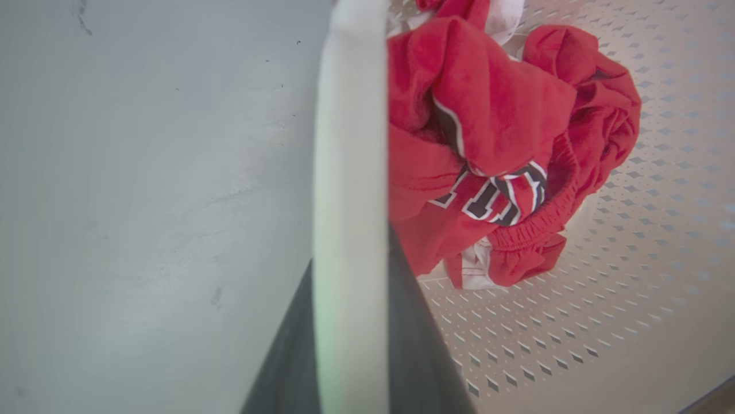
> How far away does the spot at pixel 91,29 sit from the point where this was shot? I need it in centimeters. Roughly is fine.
20
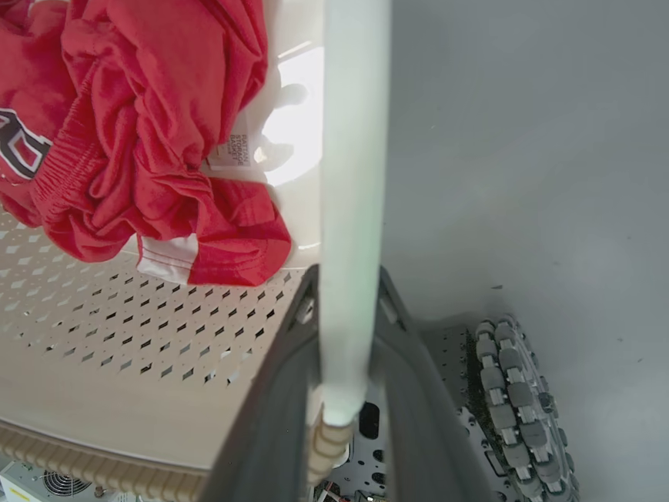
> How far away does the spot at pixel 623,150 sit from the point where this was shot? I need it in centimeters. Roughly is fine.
40
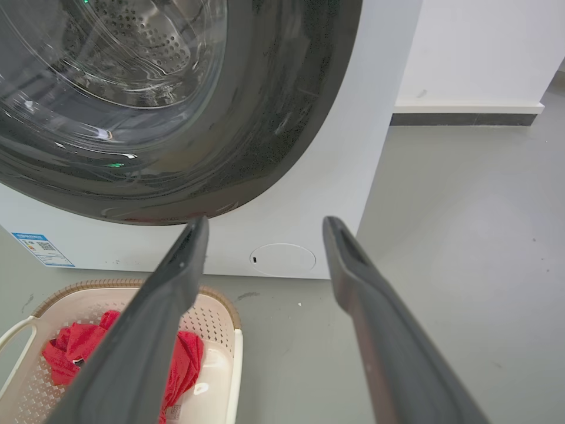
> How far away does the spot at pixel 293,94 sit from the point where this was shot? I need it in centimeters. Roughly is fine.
24
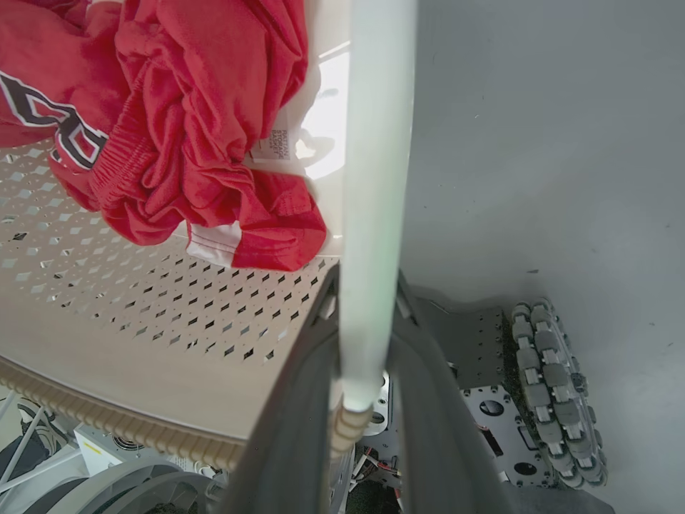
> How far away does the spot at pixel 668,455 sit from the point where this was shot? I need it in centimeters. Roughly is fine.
56
